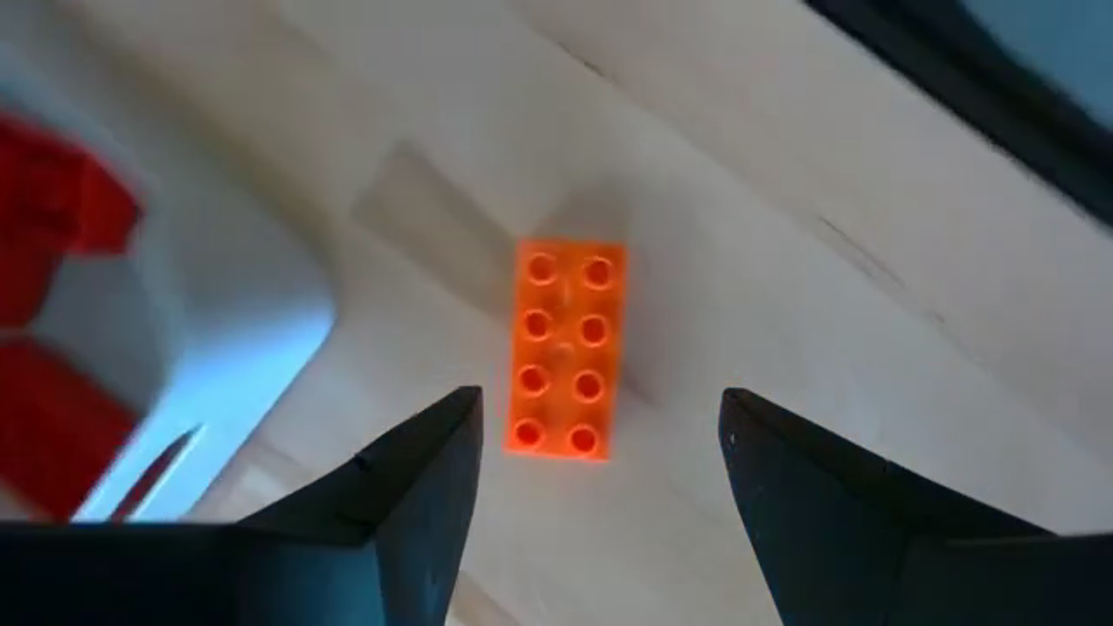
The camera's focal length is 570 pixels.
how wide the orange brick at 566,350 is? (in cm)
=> 3.1 centimetres.
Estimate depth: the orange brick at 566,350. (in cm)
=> 16.3 centimetres.
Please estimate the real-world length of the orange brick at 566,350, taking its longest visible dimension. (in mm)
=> 64 millimetres.
